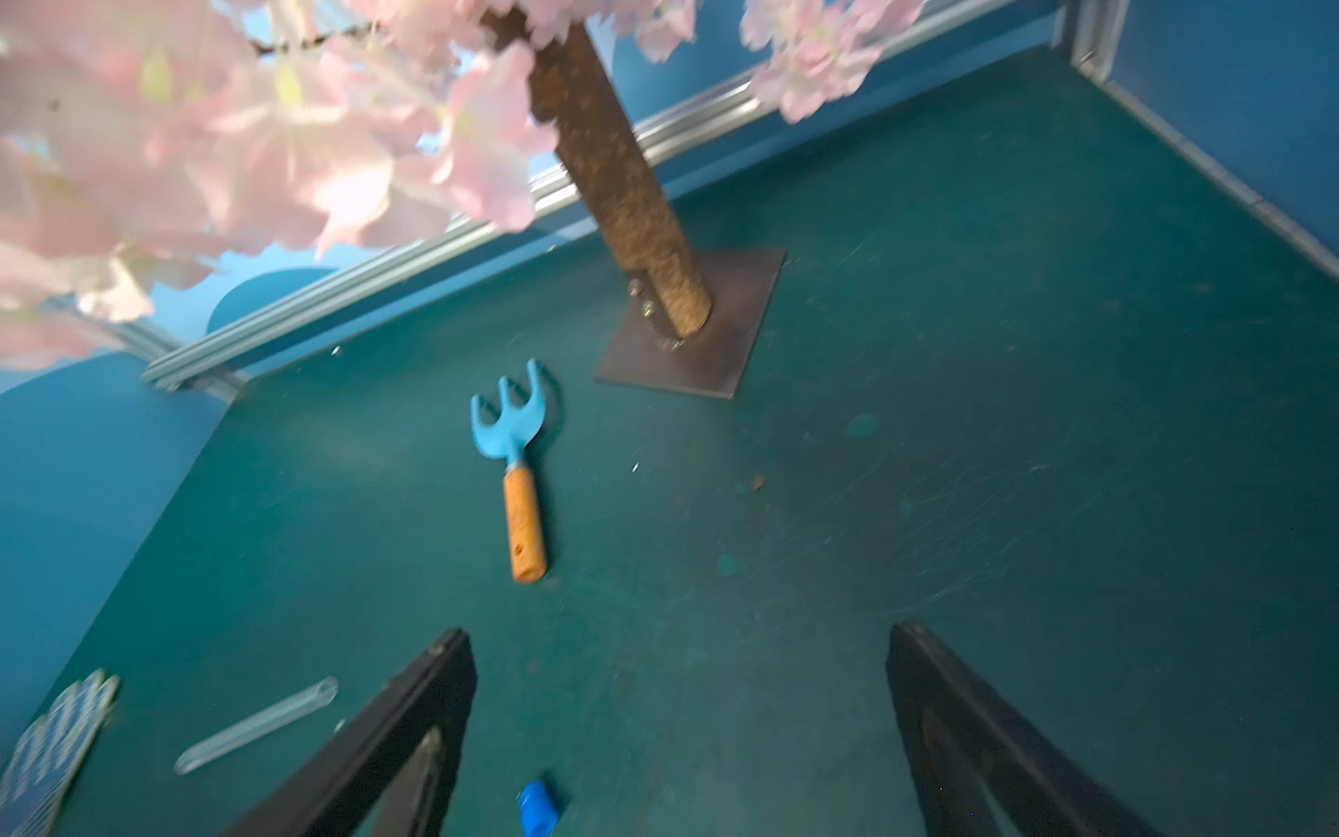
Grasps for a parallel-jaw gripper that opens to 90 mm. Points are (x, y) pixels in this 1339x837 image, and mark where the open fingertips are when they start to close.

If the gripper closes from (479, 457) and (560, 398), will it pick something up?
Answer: Yes

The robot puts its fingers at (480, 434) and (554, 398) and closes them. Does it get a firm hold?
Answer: Yes

